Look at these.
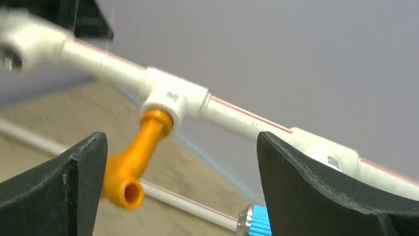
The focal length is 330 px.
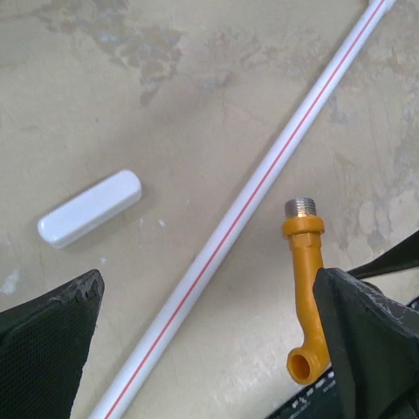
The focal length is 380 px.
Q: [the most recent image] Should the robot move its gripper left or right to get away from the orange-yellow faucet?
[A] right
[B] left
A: [B] left
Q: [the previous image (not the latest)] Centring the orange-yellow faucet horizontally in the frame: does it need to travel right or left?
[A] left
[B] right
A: [B] right
